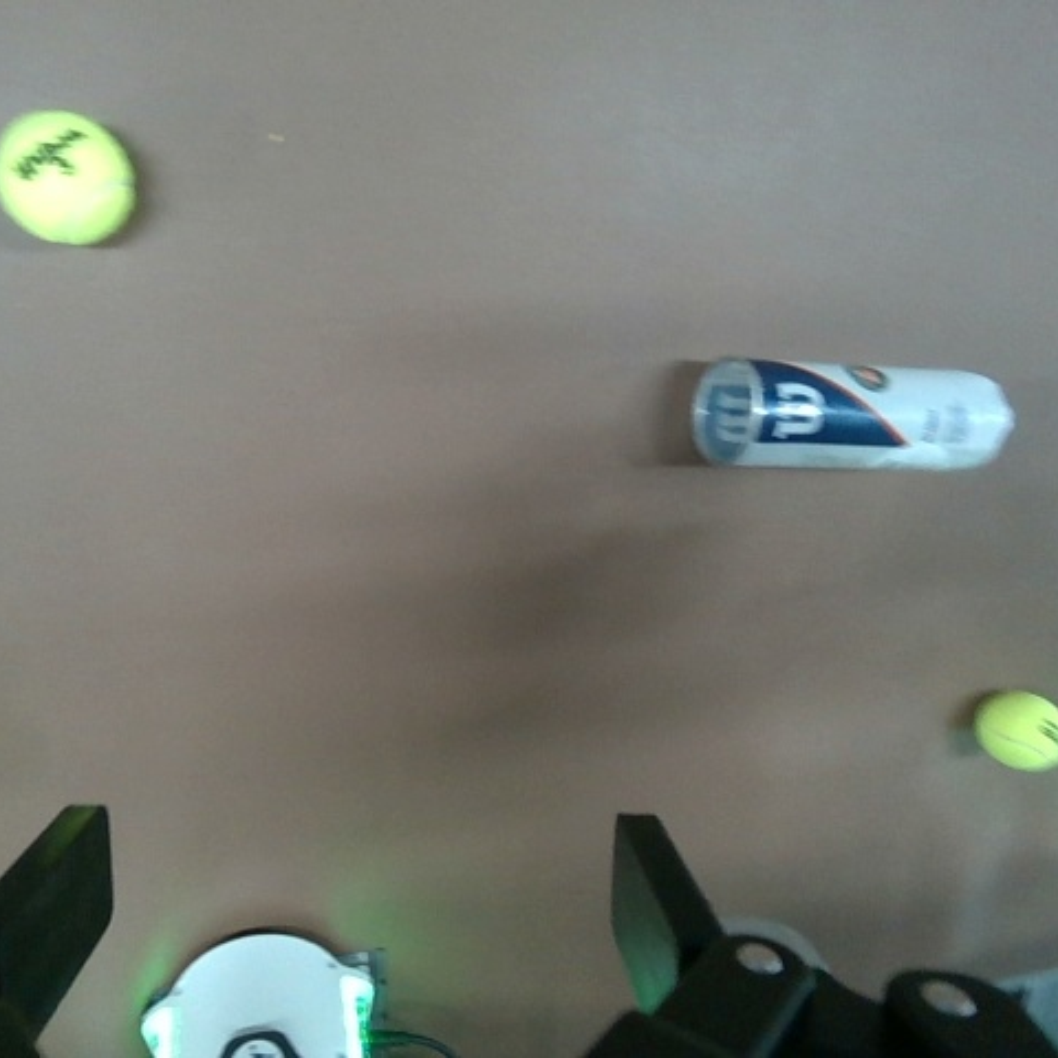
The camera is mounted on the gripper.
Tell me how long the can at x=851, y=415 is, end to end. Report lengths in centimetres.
22.8 cm
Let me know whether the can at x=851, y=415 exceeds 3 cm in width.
yes
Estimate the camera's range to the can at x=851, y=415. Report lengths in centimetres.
56.6 cm
